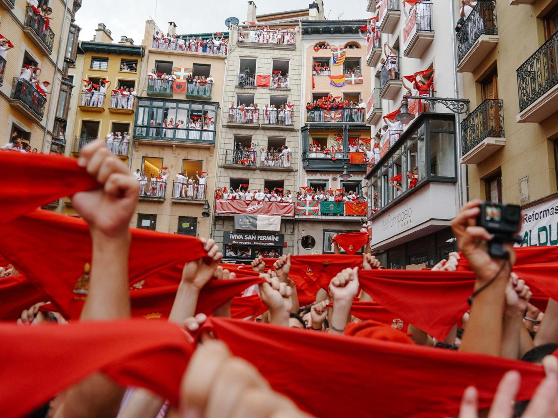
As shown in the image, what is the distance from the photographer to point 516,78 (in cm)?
1224

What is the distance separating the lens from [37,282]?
2630mm

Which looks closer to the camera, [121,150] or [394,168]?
[394,168]

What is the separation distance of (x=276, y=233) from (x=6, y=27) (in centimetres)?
1794

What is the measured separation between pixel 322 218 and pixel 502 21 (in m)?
17.7

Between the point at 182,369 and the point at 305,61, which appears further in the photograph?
the point at 305,61

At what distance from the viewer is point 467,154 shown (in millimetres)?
13598

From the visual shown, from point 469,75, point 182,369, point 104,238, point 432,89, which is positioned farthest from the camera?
point 432,89

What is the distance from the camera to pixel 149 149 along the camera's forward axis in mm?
31297

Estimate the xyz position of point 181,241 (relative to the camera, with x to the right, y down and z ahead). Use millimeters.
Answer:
(-683, 231, 3165)

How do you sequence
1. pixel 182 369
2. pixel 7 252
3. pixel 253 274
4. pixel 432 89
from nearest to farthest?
pixel 182 369, pixel 7 252, pixel 253 274, pixel 432 89

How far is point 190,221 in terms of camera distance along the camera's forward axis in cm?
3001

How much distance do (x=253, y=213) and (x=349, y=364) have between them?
27.4 meters

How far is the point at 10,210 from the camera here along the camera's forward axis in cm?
201

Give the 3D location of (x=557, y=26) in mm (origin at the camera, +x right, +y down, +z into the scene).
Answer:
(6866, -4512, 11024)

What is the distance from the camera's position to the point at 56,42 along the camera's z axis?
22913 mm

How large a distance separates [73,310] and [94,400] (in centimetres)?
126

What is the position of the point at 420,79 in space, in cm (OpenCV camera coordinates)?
(566, -516, 1788)

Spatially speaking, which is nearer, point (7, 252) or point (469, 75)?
point (7, 252)

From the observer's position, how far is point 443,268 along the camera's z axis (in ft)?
14.1

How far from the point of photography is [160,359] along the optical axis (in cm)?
122

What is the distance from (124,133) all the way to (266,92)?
10.4 m

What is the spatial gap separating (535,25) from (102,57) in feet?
99.2
